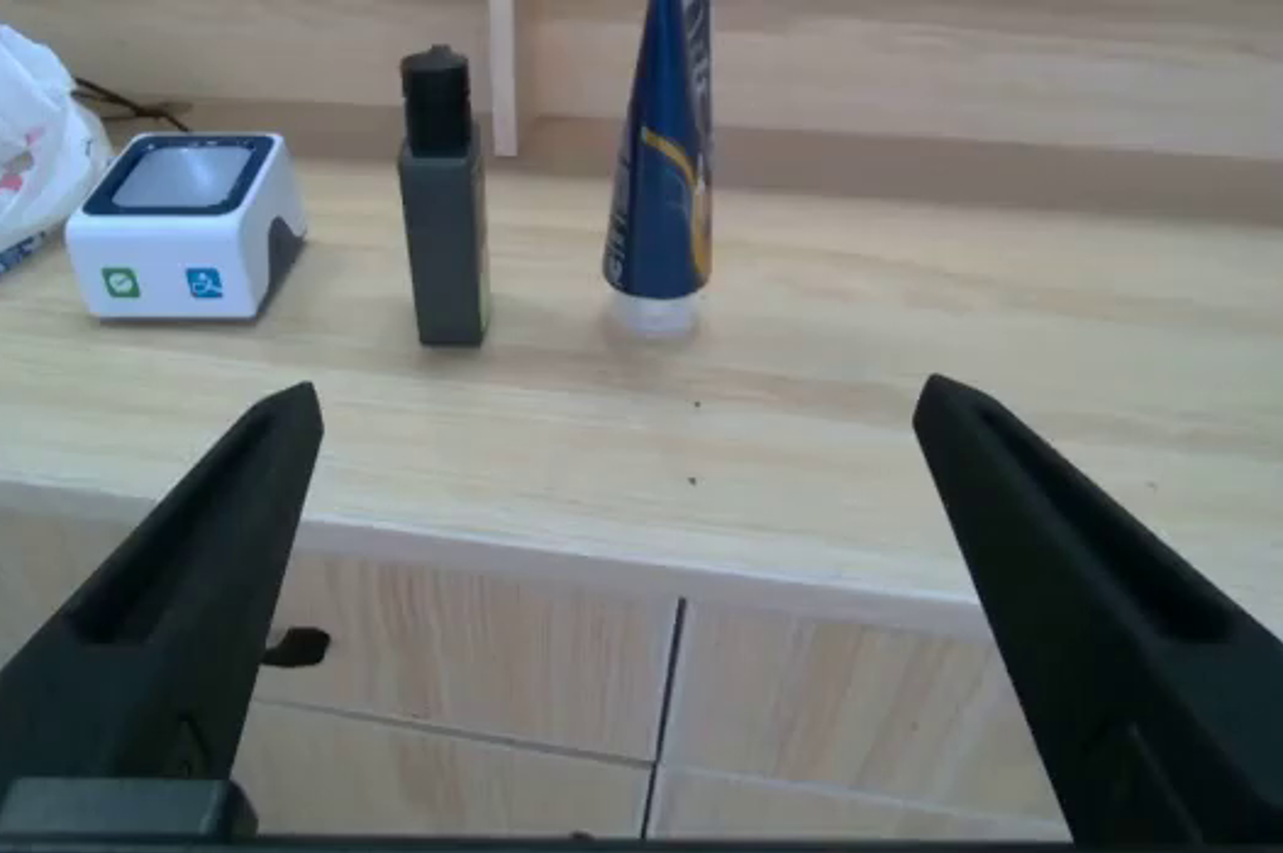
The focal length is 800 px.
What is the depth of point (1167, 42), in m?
0.597
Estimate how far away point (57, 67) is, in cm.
58.6
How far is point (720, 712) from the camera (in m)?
0.378
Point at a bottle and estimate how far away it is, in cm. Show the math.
Position in the image: (440, 149)
Endpoints: (426, 51), (461, 344)
Size in pixels = sqrt((461 - 426)^2 + (344 - 51)^2) = 295 px
Actual size ≈ 14.1 cm
Depth = focal length * actual size / size in pixels = 800 * 14.1 / 295 = 38.2 cm
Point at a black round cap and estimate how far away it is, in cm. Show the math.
Position in the image: (435, 71)
Endpoints: (432, 48), (441, 155)
Size in pixels = sqrt((441 - 432)^2 + (155 - 48)^2) = 107 px
Actual size ≈ 4.5 cm
Depth = focal length * actual size / size in pixels = 800 * 4.5 / 107 = 33.6 cm
